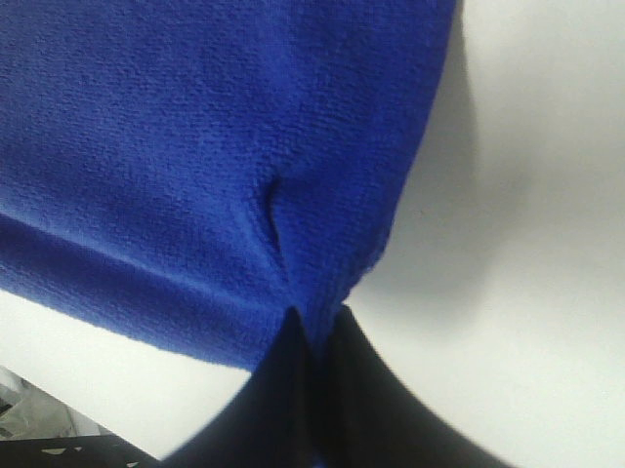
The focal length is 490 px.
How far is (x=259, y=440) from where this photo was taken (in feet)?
0.219

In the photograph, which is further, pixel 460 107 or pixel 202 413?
pixel 202 413

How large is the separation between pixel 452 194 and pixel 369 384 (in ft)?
0.200

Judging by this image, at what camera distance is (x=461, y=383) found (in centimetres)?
15.8

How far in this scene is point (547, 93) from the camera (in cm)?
10.4

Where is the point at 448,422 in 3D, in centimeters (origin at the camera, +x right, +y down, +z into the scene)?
(4.7, 7.1, 17.0)

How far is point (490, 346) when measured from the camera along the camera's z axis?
14.5 cm

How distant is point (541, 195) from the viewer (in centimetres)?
11.6

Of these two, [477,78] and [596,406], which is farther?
[596,406]

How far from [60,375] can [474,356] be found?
10.21 inches

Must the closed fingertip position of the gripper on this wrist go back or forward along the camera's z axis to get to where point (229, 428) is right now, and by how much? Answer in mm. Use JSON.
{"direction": "back", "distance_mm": 50}

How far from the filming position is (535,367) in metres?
0.142

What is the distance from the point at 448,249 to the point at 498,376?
47 mm

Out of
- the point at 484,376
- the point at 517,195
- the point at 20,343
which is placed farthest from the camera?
the point at 20,343

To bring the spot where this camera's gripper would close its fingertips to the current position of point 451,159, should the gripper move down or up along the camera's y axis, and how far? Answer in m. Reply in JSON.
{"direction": "up", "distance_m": 0.046}

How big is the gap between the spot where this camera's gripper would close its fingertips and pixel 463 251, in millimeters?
48

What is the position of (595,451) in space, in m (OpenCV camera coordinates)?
(0.085, 0.071, 0.148)

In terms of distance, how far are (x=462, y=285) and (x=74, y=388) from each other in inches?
10.35

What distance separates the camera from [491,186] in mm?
120

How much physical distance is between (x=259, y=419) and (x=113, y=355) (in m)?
0.210

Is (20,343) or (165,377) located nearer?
(165,377)

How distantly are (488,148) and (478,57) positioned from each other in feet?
0.070

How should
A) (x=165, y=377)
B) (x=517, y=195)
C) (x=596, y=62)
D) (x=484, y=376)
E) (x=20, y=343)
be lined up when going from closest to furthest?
(x=596, y=62), (x=517, y=195), (x=484, y=376), (x=165, y=377), (x=20, y=343)

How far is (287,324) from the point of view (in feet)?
0.346

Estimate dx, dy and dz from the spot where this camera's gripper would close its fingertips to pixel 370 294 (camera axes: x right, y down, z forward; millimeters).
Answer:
(18, -6, 35)

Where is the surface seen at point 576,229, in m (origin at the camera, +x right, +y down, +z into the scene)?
(0.062, 0.003, 0.116)

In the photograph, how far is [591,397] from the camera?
0.456 feet
